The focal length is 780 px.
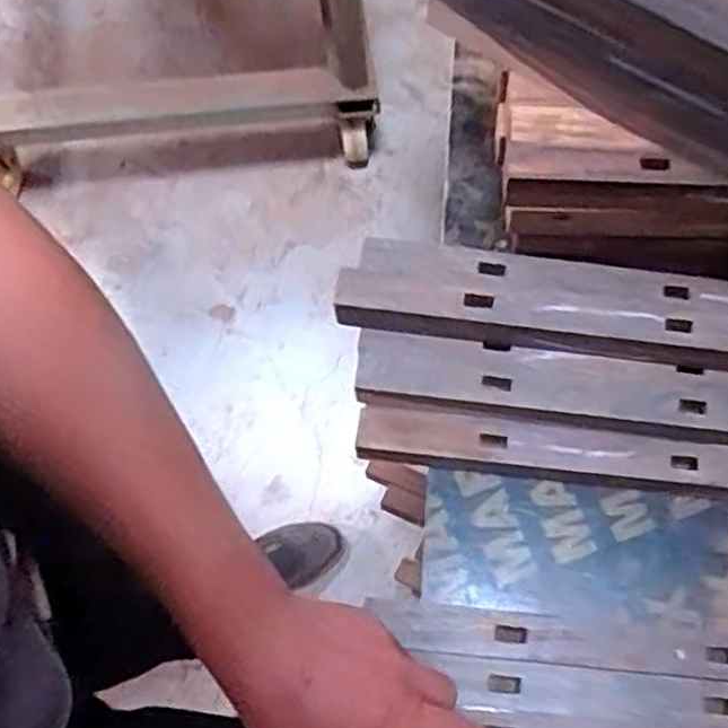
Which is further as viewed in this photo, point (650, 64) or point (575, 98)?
point (575, 98)

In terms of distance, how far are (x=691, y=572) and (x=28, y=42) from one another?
5.618 ft

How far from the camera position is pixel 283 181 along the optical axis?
5.098 ft

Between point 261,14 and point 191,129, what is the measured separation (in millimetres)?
459

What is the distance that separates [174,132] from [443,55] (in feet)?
1.800

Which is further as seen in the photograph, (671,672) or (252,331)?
(252,331)

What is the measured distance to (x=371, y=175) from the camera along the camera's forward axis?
1.571 m

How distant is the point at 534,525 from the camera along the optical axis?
545 millimetres

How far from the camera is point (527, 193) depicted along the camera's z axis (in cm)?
49.6

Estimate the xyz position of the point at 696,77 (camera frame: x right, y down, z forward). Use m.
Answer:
(0.188, -0.162, 0.426)

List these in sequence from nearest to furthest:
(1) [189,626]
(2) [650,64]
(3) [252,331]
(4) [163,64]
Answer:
(1) [189,626]
(2) [650,64]
(3) [252,331]
(4) [163,64]

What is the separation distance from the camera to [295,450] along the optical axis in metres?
1.368

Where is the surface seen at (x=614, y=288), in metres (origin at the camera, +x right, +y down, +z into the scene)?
(0.179, -0.054, 0.540)

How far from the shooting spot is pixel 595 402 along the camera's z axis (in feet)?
1.669

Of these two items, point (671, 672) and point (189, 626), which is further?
point (671, 672)

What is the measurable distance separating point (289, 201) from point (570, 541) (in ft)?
3.716

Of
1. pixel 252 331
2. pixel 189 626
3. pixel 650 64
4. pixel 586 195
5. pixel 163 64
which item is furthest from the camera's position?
pixel 163 64

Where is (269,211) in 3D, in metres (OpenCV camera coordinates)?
(-0.171, -0.287, 1.544)

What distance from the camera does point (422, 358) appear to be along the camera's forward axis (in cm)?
53.5

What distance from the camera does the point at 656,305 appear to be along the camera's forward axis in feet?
1.711

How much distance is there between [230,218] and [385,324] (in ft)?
3.519

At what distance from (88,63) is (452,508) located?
147.7 centimetres

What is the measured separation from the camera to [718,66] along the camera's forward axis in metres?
0.410
